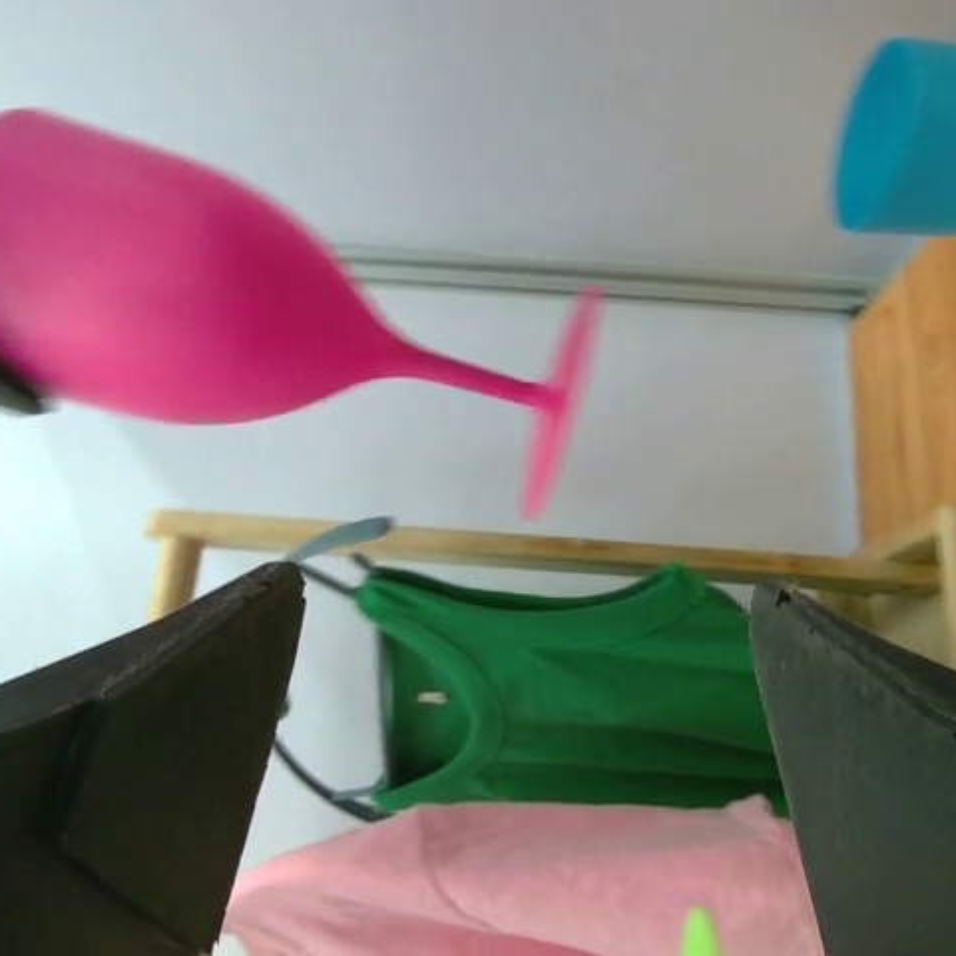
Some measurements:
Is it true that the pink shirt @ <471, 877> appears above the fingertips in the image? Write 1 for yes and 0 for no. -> 0
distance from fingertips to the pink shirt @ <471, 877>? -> 27 centimetres
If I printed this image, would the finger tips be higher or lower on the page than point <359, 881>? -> higher
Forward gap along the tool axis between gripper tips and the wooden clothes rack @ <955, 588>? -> 17 centimetres
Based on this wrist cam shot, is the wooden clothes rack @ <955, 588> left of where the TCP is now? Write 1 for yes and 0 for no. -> 0
